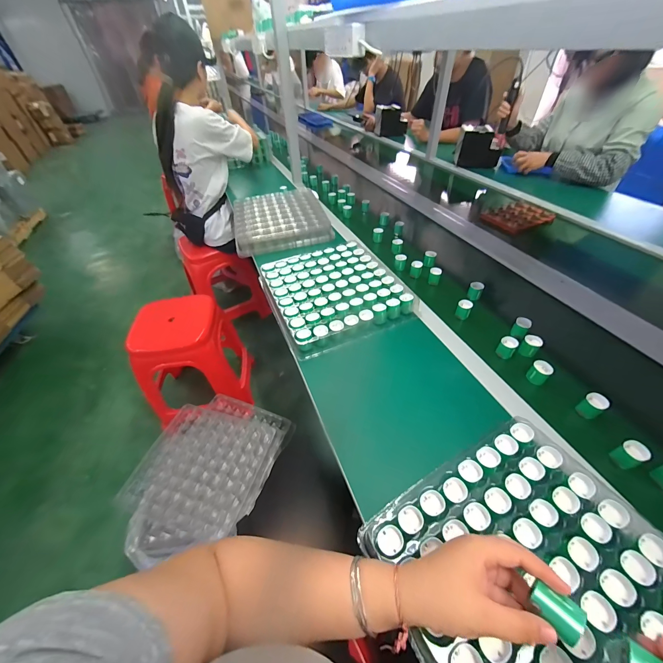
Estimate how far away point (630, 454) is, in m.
0.422
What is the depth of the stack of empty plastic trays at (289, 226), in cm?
103.6
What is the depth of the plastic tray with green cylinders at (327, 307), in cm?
73.9
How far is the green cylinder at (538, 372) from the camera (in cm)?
54.5
